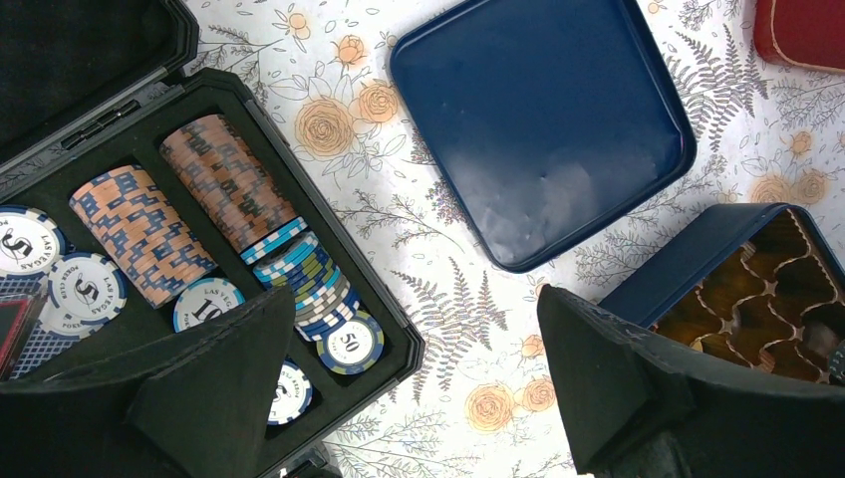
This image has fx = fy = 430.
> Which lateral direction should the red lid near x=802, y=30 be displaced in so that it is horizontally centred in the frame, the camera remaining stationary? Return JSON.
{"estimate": "left"}
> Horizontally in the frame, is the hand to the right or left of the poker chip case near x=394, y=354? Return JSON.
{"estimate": "right"}
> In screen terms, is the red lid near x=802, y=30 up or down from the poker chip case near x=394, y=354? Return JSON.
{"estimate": "up"}
